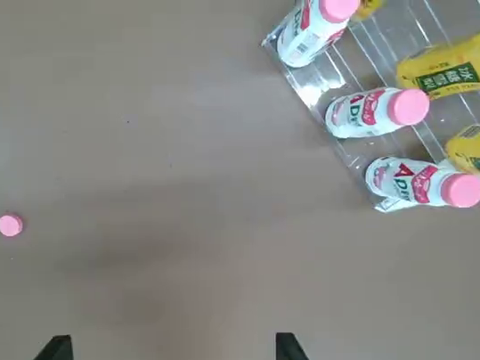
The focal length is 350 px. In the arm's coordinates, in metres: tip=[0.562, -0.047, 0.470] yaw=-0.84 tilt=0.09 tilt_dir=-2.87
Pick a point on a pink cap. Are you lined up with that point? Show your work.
Pink cap: at (407, 109)
Going straight down, the gripper lands at: (202, 195)
Error right in the picture ≈ 0.233 m
Error up in the picture ≈ 0.124 m
Picture right, in the arm's axes = (cos(yaw), sin(yaw)) = (cos(-0.84), sin(-0.84)) = (0.667, -0.745)
Picture up, in the arm's axes = (-sin(yaw), cos(yaw)) = (0.745, 0.667)
Move = error right × picture right + error up × picture up = 0.233 × (0.667, -0.745) + 0.124 × (0.745, 0.667) = (0.248, -0.091) m
Target = tip + move = (0.562, -0.047) + (0.248, -0.091) = (0.810, -0.138) m
Length of the move = √(0.248² + (-0.091)²) = 0.264 m
Lined up (within 0.02 m)? 0.264 ≥ 0.02, so no
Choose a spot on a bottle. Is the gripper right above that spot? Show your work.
Bottle: at (415, 182)
Going straight down, the gripper lands at: (202, 195)
Error right in the picture ≈ 0.287 m
Error up in the picture ≈ 0.036 m
Picture right, in the arm's axes = (cos(yaw), sin(yaw)) = (cos(-0.84), sin(-0.84)) = (0.667, -0.745)
Picture up, in the arm's axes = (-sin(yaw), cos(yaw)) = (0.745, 0.667)
Move = error right × picture right + error up × picture up = 0.287 × (0.667, -0.745) + 0.036 × (0.745, 0.667) = (0.218, -0.190) m
Target = tip + move = (0.562, -0.047) + (0.218, -0.190) = (0.780, -0.237) m
Length of the move = √(0.218² + (-0.190)²) = 0.289 m
Lined up (within 0.02 m)? 0.289 ≥ 0.02, so no
